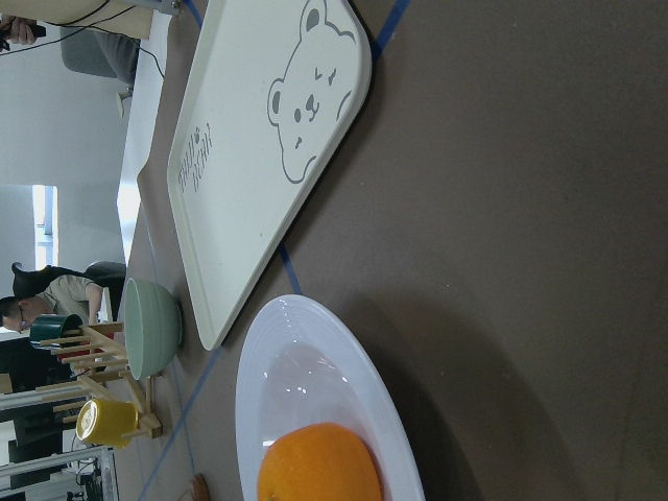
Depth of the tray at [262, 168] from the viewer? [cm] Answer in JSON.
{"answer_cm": 39.5}
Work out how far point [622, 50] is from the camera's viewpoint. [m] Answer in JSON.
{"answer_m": 0.158}
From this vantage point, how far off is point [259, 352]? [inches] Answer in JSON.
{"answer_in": 13.6}
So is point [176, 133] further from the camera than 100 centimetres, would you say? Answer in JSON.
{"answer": false}
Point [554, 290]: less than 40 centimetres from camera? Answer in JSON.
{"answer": true}
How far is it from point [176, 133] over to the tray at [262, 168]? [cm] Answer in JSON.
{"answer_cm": 24.1}
